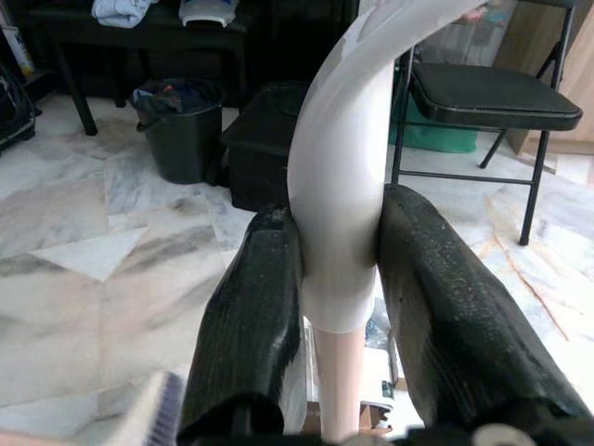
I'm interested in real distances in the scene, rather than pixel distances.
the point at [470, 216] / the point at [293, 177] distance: 121 cm
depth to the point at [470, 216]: 116 cm
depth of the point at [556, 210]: 121 cm
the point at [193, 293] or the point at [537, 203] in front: the point at [193, 293]
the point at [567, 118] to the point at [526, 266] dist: 39 cm
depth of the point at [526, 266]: 102 cm
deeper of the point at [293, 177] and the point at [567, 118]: the point at [567, 118]
